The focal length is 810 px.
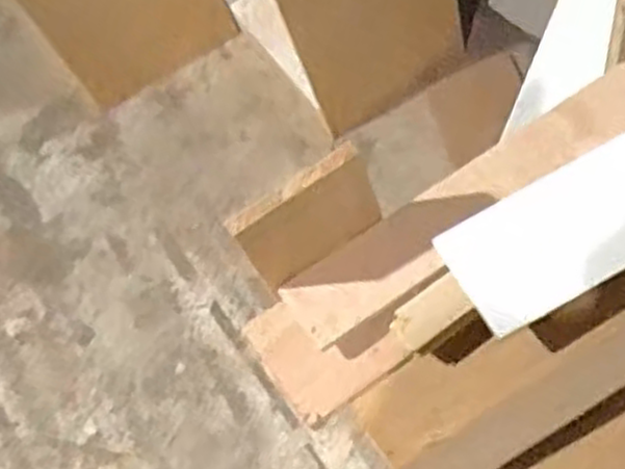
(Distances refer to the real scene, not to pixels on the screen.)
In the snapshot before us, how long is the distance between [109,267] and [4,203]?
1.028 feet

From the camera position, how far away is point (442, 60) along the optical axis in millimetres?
1769

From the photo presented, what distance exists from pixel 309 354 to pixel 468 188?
0.739 feet

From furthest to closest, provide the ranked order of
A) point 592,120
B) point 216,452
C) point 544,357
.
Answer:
point 216,452 → point 592,120 → point 544,357

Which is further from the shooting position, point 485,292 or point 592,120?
point 592,120

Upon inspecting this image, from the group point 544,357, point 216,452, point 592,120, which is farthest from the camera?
point 216,452

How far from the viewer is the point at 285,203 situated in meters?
0.704

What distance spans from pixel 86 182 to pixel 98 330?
1.172 feet

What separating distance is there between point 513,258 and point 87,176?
55.50 inches

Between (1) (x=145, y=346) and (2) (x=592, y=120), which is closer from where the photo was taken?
(2) (x=592, y=120)

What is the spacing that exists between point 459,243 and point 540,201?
0.090 meters

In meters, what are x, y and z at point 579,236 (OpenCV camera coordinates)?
(0.251, 0.002, 0.727)

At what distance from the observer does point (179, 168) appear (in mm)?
1949

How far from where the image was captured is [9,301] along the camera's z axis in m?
1.884

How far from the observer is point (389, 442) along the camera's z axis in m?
0.752

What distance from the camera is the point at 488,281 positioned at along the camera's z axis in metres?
0.743

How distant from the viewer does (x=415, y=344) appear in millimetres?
758

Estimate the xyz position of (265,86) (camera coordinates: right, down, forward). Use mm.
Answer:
(-102, -356, 2007)

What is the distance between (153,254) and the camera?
6.119 ft

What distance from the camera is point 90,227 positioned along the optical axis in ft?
6.283

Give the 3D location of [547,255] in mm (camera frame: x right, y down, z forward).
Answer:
(221, 20, 733)

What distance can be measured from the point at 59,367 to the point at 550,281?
51.75 inches
